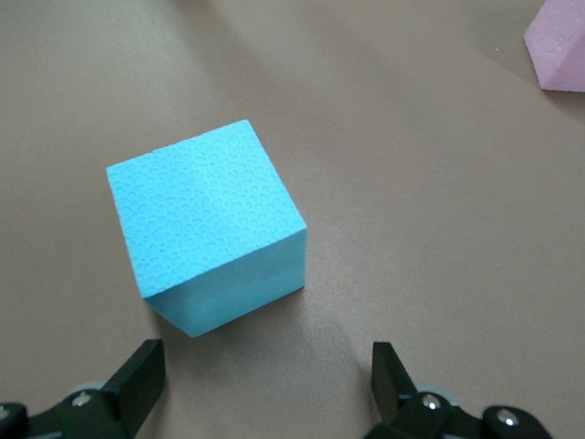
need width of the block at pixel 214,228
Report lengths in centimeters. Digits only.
6.0
